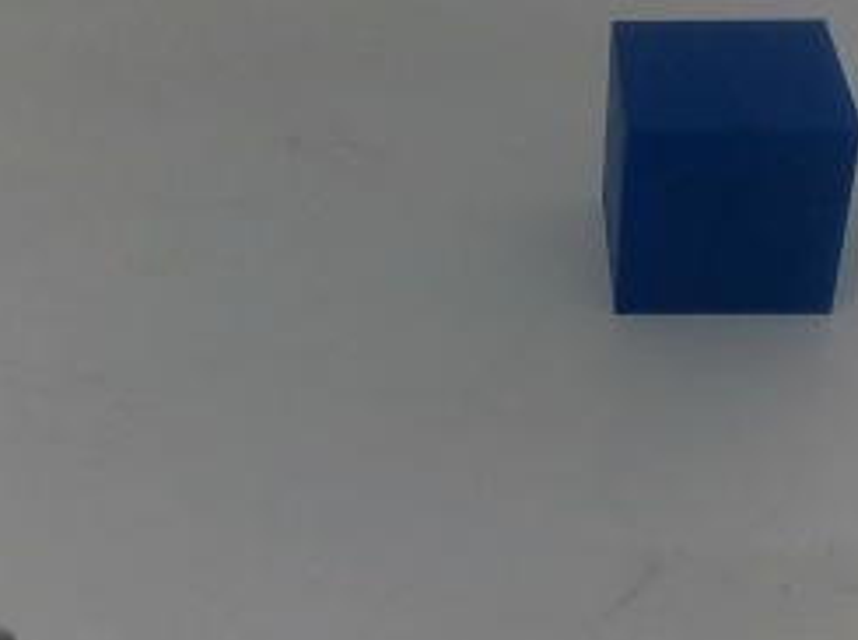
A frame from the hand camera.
the blue cube camera distance: 342 mm
width (the blue cube): 54 mm
